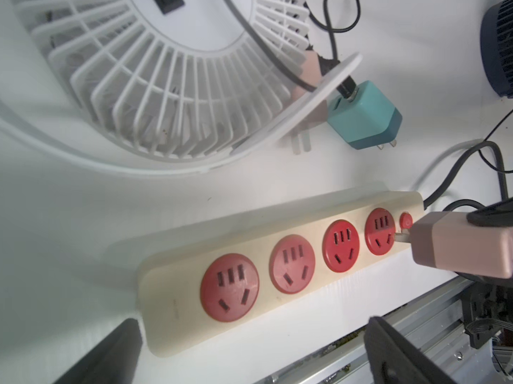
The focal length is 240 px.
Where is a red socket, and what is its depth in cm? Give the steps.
Position in the image: (379, 230)
Endpoints: (380, 208), (380, 255)
Span in pixels = 255 - 208 = 47 px
Physical span ≈ 3.7 cm
Distance from the camera = focal length · physical span / span in pixels = 240 · 3.7 / 47 = 18.9 cm
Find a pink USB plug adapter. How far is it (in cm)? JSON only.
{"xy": [458, 249], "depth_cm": 13.8}
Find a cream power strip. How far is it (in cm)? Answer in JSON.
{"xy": [170, 286], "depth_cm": 12.8}
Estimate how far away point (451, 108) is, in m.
0.308
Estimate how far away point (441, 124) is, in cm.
29.6
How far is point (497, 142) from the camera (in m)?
0.363
